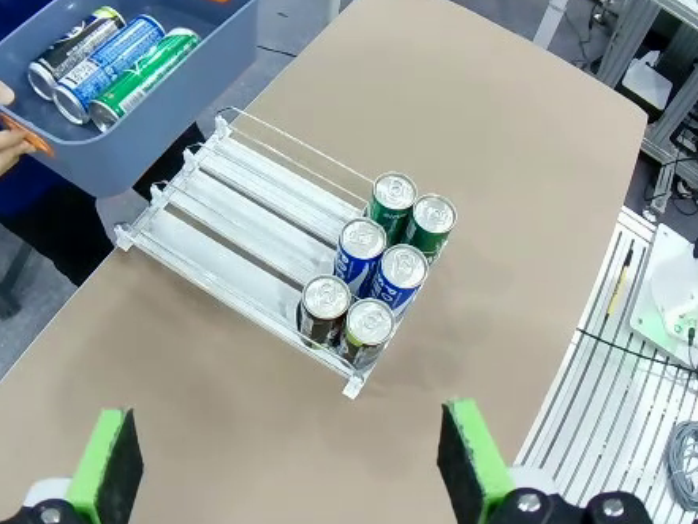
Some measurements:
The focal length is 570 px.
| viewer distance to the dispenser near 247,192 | 788 mm. |
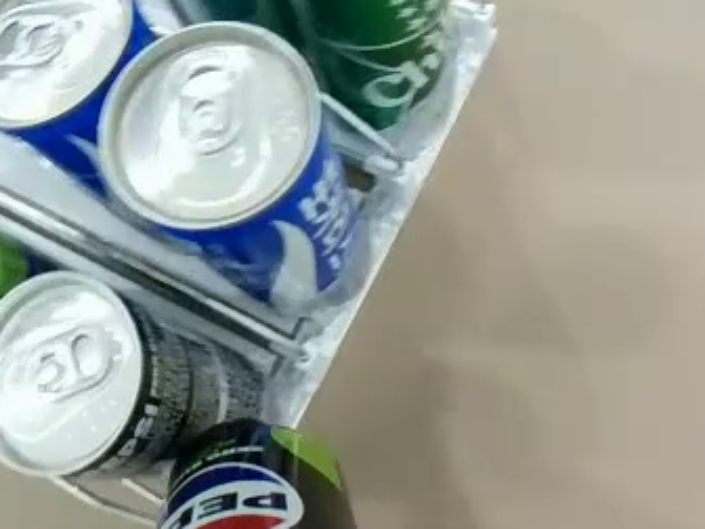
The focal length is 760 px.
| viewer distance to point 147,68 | 177 mm. |
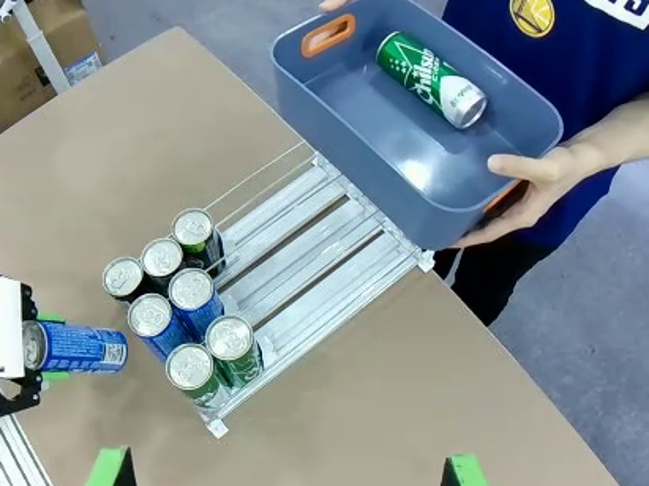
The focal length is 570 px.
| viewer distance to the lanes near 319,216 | 830 mm. |
